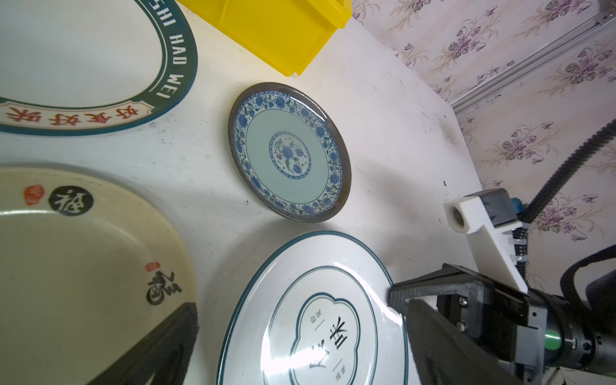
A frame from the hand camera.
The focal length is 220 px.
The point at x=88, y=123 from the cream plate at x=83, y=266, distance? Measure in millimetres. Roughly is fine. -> 82 mm
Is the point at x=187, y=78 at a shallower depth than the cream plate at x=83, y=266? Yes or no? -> no
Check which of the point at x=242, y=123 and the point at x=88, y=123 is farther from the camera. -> the point at x=242, y=123
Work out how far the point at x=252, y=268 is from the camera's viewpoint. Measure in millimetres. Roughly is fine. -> 176 mm
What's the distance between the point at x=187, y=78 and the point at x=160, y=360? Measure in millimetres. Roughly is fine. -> 183 mm
